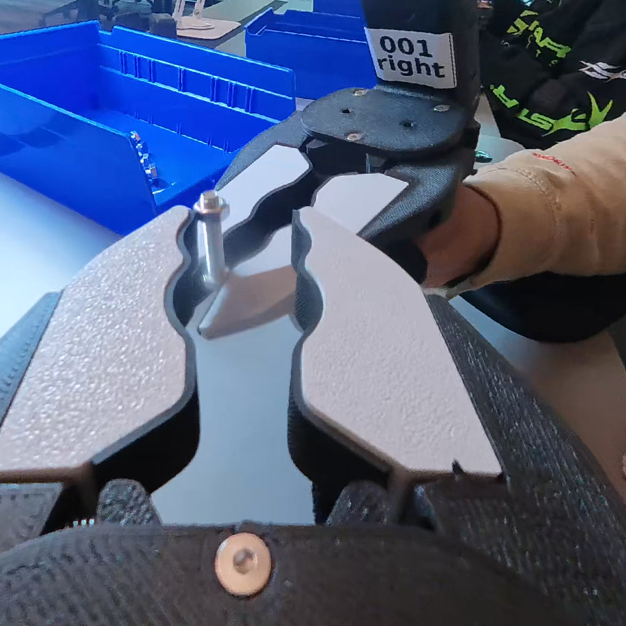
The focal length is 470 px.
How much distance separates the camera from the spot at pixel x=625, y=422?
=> That's 31.6 cm.
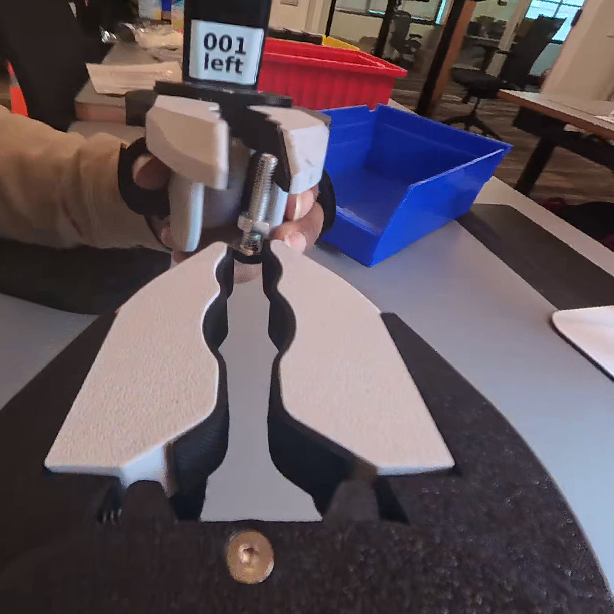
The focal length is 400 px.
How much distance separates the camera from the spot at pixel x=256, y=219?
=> That's 13.0 cm.
